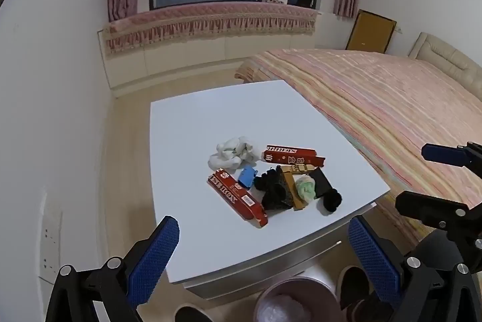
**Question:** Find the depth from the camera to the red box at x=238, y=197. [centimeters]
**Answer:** That's 24.5cm.

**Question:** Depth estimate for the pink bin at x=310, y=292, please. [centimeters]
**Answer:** The pink bin at x=310, y=292 sits about 46.6cm away.

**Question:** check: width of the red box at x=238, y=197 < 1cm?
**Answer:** No

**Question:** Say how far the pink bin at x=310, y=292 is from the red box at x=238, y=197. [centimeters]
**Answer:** Approximately 41.2cm.

